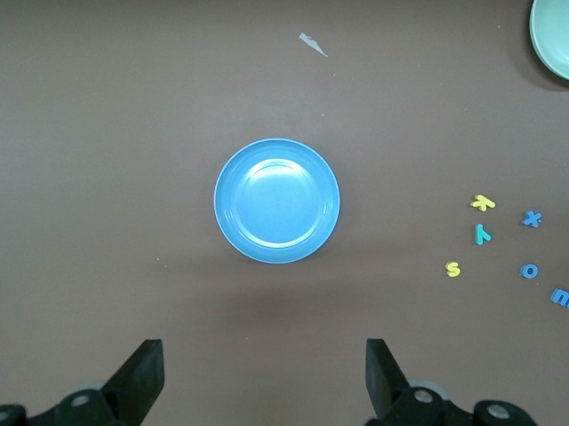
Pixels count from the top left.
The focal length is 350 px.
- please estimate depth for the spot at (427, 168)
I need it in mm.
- 560mm from the camera.
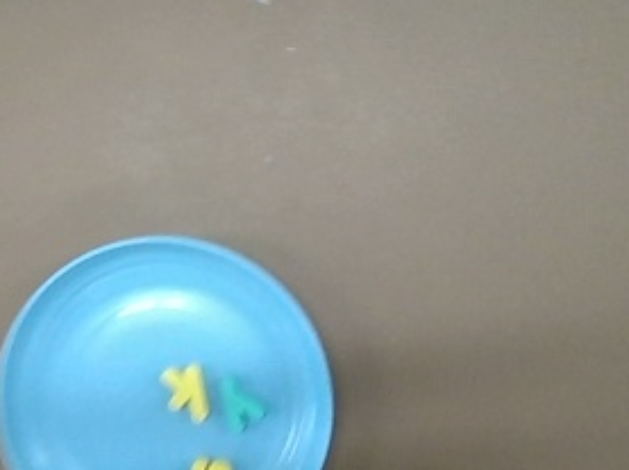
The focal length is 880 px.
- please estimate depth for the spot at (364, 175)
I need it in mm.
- 527mm from the camera.
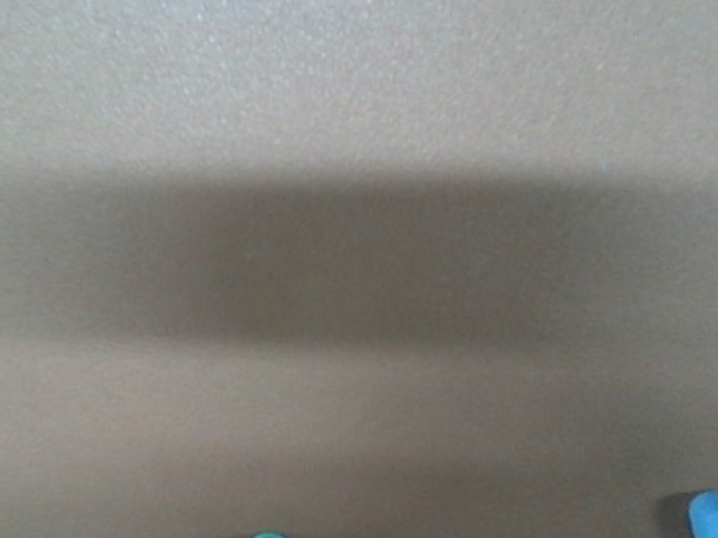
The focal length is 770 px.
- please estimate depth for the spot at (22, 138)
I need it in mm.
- 129mm from the camera.
